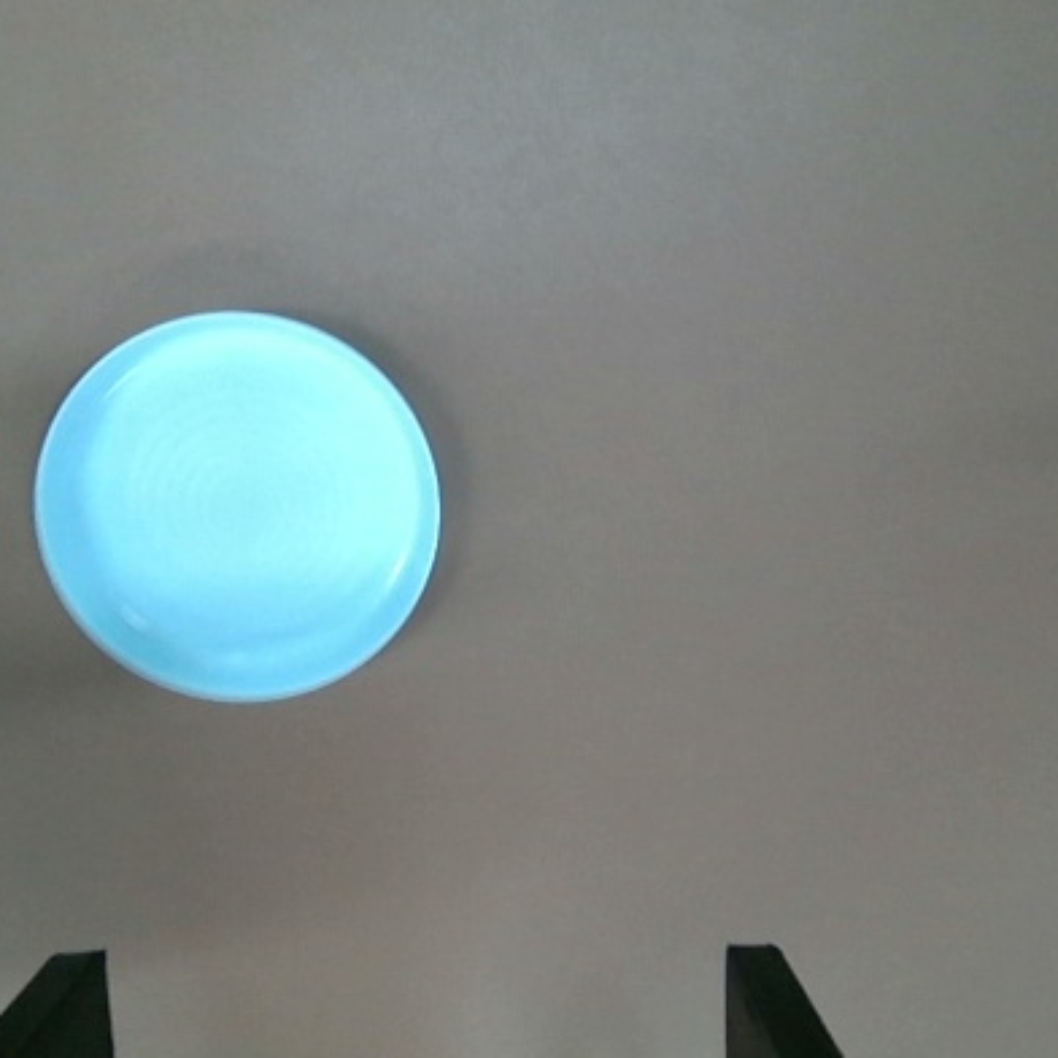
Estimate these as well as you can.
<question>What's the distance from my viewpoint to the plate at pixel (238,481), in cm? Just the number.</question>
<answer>49.9</answer>
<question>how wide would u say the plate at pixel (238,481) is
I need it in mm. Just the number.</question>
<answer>187</answer>
